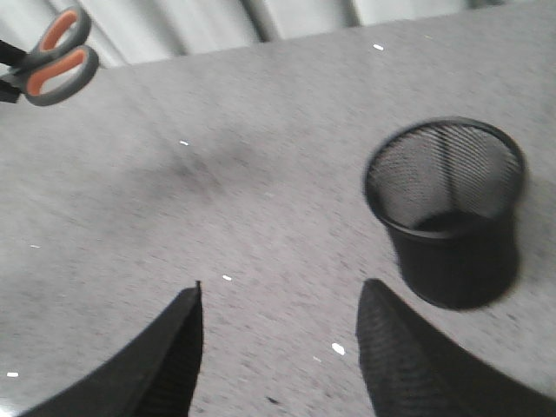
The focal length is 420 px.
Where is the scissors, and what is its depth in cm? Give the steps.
Pixel: (49, 60)
Edge pixels: (27, 97), (89, 31)
Size in pixels = √((89 - 27)² + (97 - 31)²) = 91 px
Real size ≈ 7.0 cm
Depth = focal length × real size / size in pixels = 420 × 7.0 / 91 = 32.3 cm
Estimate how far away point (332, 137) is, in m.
0.445
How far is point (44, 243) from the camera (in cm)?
51.9
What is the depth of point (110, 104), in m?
0.691
